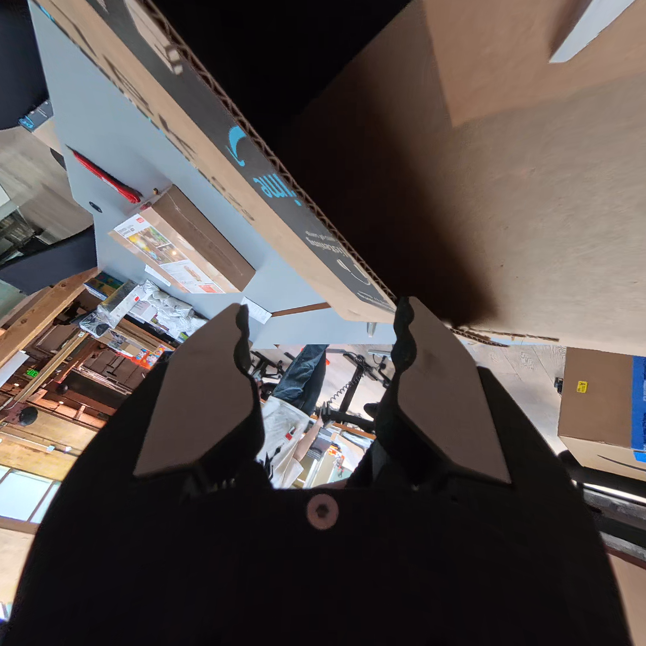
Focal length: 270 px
Going straight from the surface at (238, 225) to the surface at (199, 467) covers 0.533 metres.
Straight-line distance, the surface at (551, 359) to the surface at (612, 96): 1.909 metres.
Along the camera's viewing axis, the surface at (199, 467) is 0.060 metres out.
The surface at (629, 504) and the surface at (551, 357) sit about 0.845 metres from each other.
